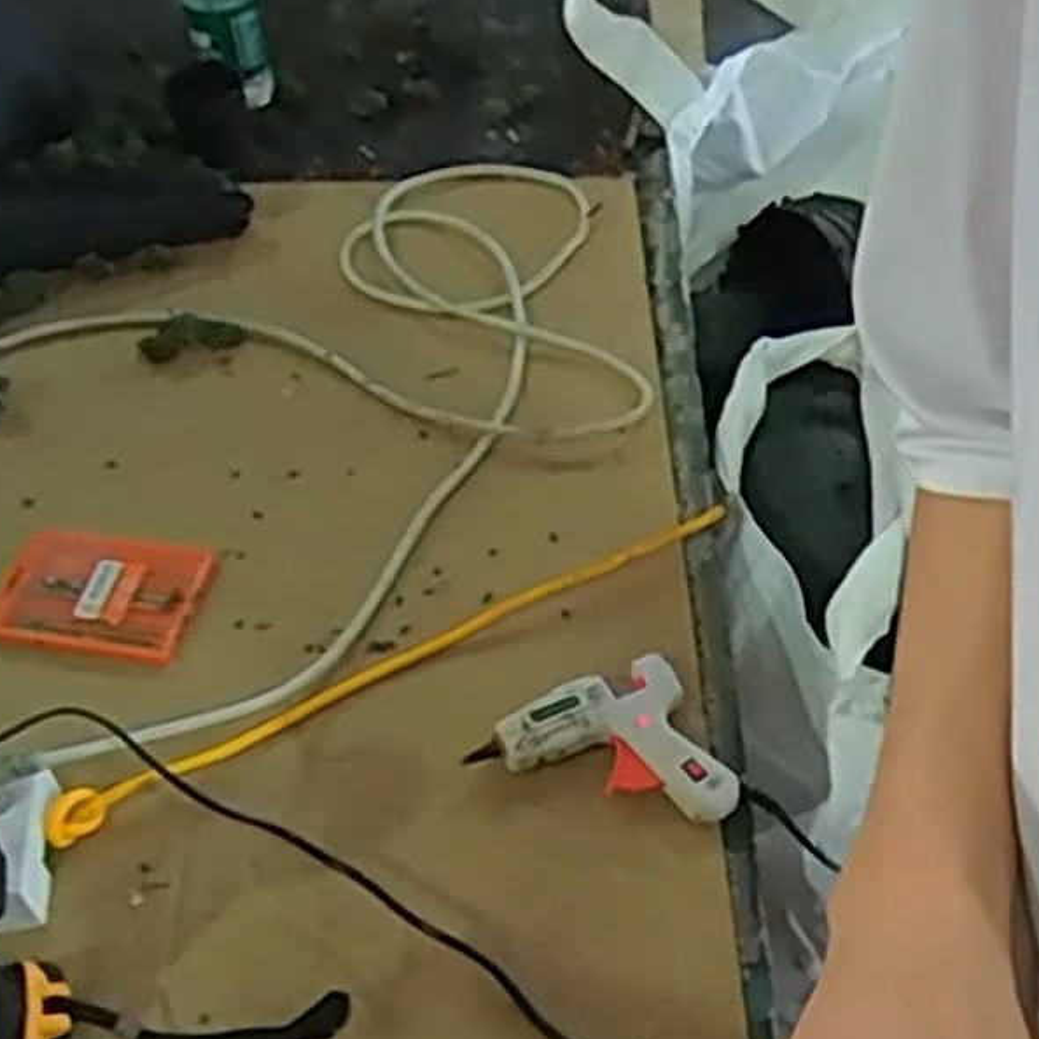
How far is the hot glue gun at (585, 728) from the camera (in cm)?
77.3
